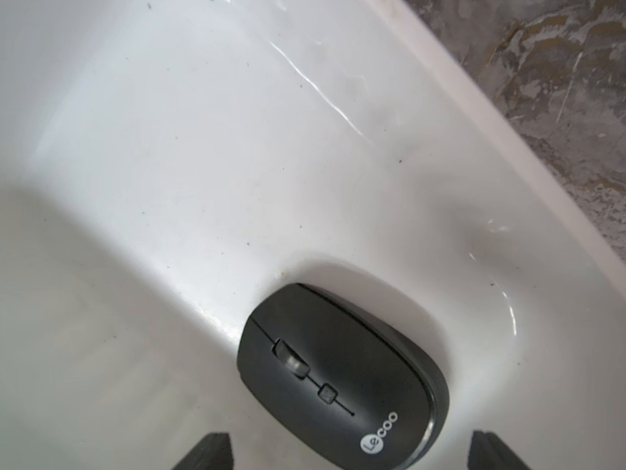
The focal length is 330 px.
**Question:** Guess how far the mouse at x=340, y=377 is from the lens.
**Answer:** Depth: 13.7 cm.

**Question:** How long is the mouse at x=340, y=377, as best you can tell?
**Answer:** It comes to about 9.2 cm.

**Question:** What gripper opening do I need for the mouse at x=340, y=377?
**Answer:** About 5.9 cm across.

